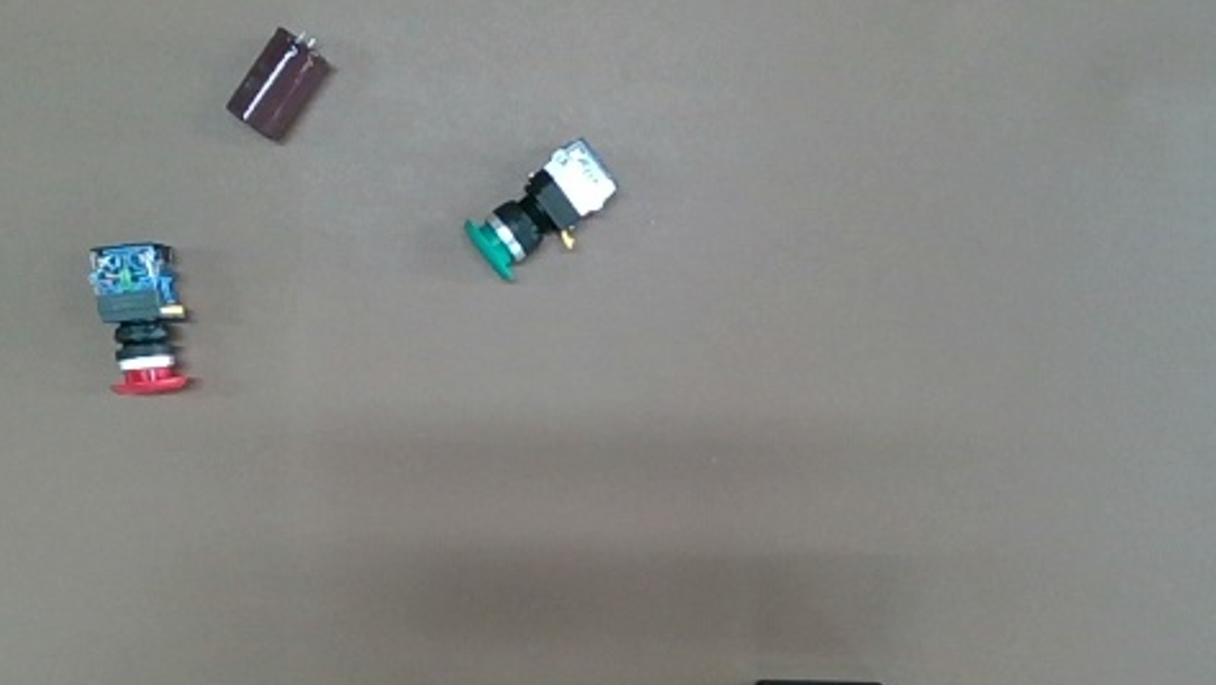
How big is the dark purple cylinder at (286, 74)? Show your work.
Actual size ≈ 5.4 cm
Edges: (252, 125), (311, 38)
Size in pixels = √((311 - 252)² + (125 - 38)²) = 105 px
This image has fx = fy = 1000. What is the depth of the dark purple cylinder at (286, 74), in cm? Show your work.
Depth = focal length · actual size / size in pixels = 1000 · 5.4 / 105 = 51.4 cm
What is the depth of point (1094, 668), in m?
0.572
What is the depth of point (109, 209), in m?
0.540
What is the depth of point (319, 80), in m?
0.525
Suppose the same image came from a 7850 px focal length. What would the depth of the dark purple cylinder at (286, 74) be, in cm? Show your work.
Depth = focal length · actual size / size in pixels = 7850 · 5.4 / 105 = 403.7 cm
